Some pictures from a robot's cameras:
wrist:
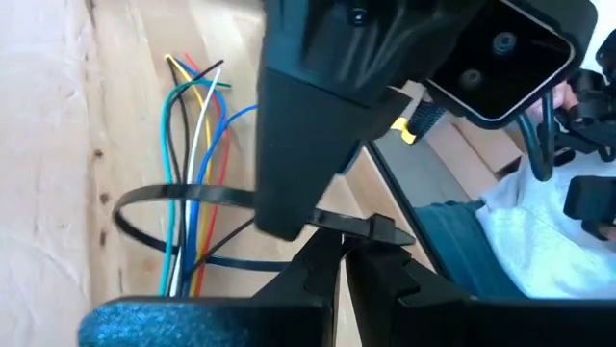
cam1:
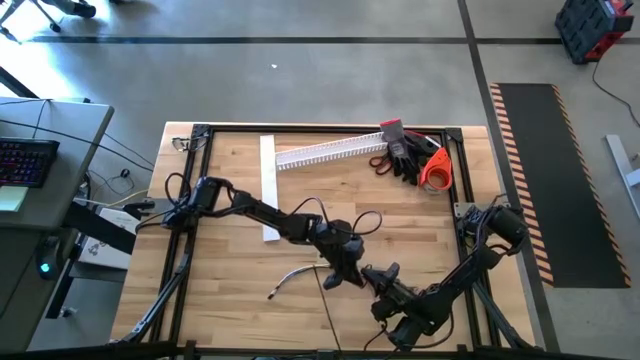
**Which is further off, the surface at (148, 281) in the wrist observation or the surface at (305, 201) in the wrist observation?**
the surface at (148, 281) in the wrist observation

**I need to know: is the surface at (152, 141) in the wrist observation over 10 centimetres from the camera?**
yes

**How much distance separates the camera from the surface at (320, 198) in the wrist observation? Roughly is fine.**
8 centimetres

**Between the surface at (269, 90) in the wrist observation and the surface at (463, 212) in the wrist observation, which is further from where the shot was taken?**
the surface at (463, 212) in the wrist observation

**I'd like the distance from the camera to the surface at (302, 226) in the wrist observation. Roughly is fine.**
8 centimetres

